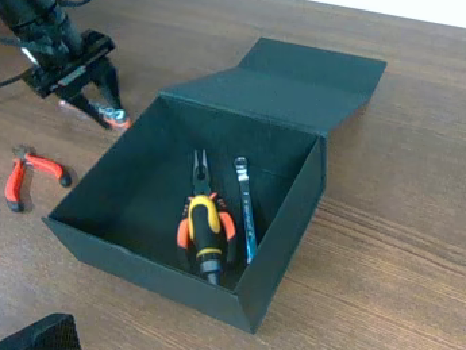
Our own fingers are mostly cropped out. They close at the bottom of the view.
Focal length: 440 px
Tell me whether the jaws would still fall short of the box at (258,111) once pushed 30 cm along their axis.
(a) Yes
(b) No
a
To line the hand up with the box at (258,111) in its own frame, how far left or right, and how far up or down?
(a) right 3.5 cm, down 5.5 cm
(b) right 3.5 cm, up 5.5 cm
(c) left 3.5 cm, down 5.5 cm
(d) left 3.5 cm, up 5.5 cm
c
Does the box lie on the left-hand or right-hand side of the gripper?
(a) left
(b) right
a
